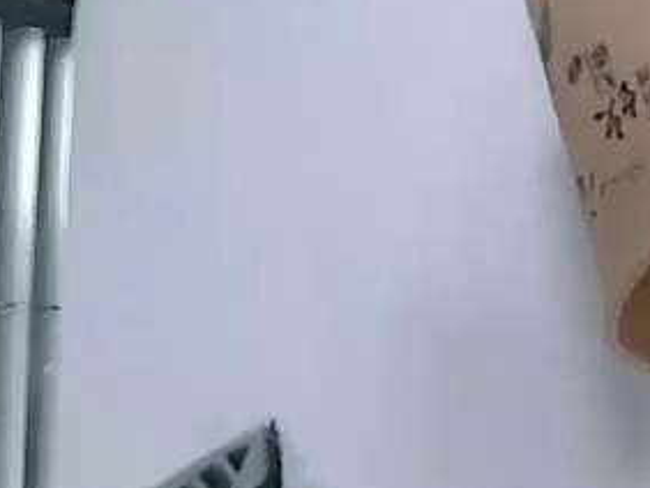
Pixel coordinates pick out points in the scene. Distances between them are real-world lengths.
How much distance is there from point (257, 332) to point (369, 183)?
3.09 inches

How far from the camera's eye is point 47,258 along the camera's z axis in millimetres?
580

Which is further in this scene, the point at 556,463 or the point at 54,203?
the point at 54,203

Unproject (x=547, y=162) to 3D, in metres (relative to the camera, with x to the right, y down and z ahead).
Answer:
(0.060, -0.022, 0.279)

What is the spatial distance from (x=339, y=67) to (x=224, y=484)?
25.6 centimetres

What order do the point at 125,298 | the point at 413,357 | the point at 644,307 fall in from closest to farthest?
the point at 644,307 < the point at 413,357 < the point at 125,298

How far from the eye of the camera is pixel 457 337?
298 mm

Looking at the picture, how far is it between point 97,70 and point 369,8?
212 millimetres

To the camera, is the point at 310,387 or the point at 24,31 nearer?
the point at 310,387

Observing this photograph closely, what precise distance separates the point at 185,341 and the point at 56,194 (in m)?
0.196

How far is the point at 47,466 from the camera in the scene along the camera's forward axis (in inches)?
21.36

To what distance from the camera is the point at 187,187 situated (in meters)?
0.433

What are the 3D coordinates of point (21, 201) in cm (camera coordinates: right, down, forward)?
(-16.7, -2.3, 57.6)

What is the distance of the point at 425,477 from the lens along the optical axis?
302mm

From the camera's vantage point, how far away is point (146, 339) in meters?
0.451

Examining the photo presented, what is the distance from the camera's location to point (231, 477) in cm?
11.7

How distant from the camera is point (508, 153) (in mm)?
290

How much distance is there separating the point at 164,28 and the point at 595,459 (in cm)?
29.0

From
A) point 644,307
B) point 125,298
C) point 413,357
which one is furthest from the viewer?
point 125,298

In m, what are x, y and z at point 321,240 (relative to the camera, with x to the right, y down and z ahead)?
(-0.001, -0.001, 0.355)

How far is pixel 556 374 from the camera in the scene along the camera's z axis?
26.8 centimetres

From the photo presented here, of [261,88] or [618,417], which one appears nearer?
[618,417]

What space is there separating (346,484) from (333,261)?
0.073 m
